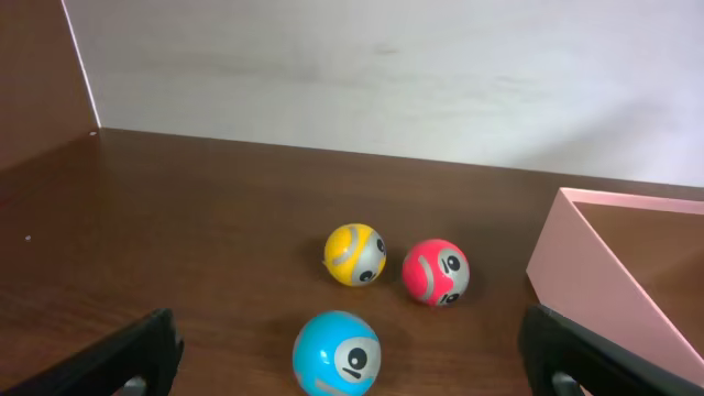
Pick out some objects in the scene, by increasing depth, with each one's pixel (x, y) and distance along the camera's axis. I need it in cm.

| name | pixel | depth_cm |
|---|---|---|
| blue ball | [336, 353] | 21.9 |
| pink box | [607, 284] | 24.2 |
| red ball | [436, 272] | 30.4 |
| yellow ball | [355, 254] | 32.1 |

